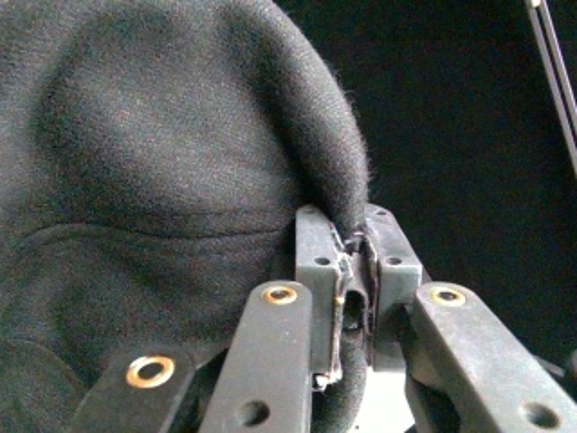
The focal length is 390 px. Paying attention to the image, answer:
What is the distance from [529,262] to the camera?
968 millimetres

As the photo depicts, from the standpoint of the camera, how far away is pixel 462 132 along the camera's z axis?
0.977m

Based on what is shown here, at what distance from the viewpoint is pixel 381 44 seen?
1.033m

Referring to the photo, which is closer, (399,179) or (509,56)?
(509,56)

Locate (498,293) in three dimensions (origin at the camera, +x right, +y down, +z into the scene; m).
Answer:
(0.566, 0.206, 1.022)

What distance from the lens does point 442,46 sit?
95.7 centimetres

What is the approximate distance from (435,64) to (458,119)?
0.154m

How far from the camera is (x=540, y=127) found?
0.884m

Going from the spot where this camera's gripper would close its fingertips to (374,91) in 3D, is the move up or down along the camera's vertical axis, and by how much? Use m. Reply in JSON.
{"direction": "up", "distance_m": 0.354}

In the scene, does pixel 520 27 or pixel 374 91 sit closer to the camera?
pixel 520 27

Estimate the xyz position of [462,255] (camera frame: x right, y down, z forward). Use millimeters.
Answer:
(478, 106, 1050)

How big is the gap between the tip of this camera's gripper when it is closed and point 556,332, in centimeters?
113.3

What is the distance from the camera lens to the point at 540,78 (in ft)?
2.822

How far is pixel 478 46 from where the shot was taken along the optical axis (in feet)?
3.002

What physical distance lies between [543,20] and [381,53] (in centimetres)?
37.6

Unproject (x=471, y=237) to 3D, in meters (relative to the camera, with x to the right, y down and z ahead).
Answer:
(0.493, 0.056, 1.027)

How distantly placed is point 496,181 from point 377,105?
371mm

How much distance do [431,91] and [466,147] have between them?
6.68 inches

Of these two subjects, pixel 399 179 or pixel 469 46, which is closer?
pixel 469 46

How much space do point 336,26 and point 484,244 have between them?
2.369 feet

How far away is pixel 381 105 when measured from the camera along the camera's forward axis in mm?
1066

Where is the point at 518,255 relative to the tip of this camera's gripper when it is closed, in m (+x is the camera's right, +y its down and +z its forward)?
(0.579, 0.093, 0.865)

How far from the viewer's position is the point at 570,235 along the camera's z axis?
35.61 inches

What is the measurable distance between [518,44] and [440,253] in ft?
1.812
